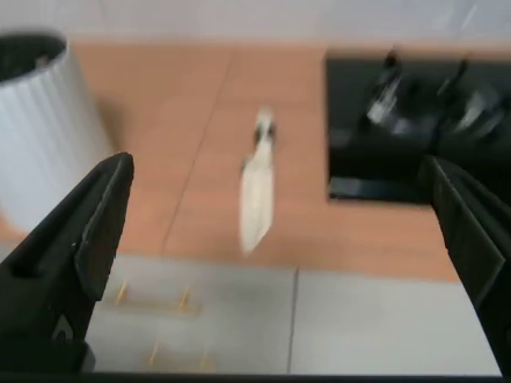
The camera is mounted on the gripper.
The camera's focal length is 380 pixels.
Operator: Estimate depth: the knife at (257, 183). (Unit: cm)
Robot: 52 centimeters
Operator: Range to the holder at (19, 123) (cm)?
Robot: 38 centimeters
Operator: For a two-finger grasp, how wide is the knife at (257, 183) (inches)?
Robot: 2 inches
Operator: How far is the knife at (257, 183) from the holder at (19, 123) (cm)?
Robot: 29 centimeters
